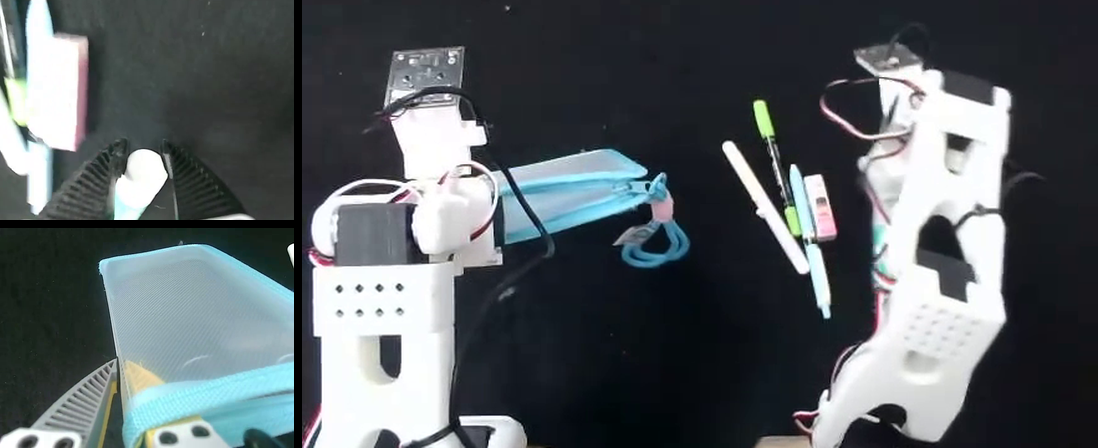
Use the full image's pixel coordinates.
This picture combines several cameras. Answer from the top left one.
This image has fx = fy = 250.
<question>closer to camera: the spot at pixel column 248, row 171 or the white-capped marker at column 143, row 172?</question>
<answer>white-capped marker at column 143, row 172</answer>
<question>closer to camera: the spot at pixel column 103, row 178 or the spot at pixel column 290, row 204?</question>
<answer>spot at pixel column 103, row 178</answer>
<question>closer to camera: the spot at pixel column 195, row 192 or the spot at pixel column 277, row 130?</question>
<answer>spot at pixel column 195, row 192</answer>
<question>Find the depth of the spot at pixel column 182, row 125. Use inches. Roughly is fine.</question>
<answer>6</answer>
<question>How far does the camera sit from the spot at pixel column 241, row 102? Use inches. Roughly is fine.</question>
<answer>5</answer>
